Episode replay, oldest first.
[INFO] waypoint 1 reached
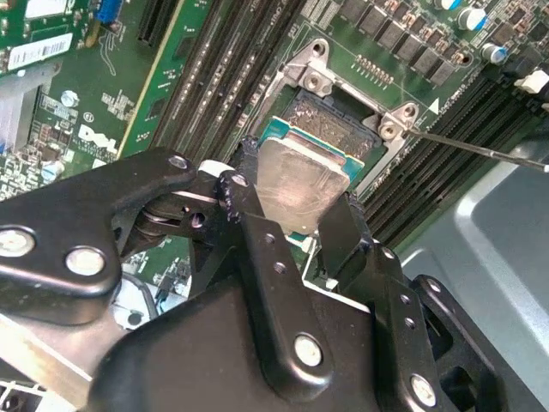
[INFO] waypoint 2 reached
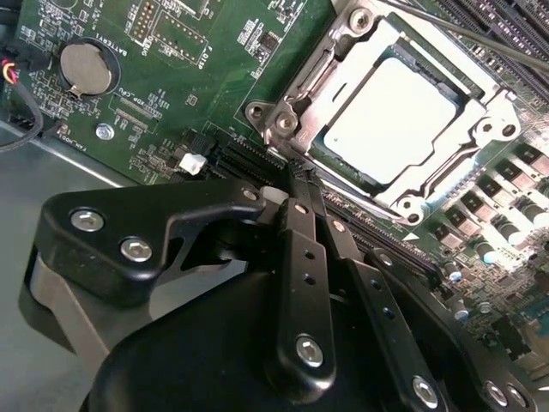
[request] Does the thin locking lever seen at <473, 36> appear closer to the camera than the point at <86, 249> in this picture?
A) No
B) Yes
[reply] A
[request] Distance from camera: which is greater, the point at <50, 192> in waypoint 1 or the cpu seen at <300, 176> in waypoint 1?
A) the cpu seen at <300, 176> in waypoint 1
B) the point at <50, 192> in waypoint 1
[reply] A
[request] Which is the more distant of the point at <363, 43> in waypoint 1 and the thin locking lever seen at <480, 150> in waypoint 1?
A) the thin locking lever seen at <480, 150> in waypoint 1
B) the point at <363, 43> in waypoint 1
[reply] B
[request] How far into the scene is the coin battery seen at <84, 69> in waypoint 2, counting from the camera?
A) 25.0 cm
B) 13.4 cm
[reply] B
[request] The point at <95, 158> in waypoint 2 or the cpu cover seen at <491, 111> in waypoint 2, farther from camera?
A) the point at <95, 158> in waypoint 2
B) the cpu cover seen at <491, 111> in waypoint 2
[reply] A
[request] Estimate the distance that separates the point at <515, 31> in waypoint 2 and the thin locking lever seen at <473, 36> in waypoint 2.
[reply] 1.5 cm.
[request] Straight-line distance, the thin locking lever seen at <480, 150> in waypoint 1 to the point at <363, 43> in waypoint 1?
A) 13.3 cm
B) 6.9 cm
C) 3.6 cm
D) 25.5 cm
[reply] B
